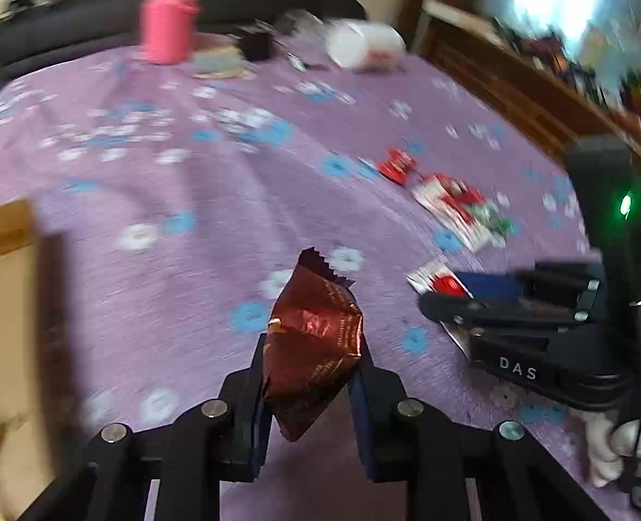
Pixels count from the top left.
Q1. Does the camera see point (495, 89) from a shorter distance than point (145, 175)?
A1. No

Q2. In this picture, how far from the camera is point (227, 350)?
A2. 18.0 centimetres

Q3. Calculate the distance from point (370, 325) to point (495, 89).
A3. 115.5 centimetres

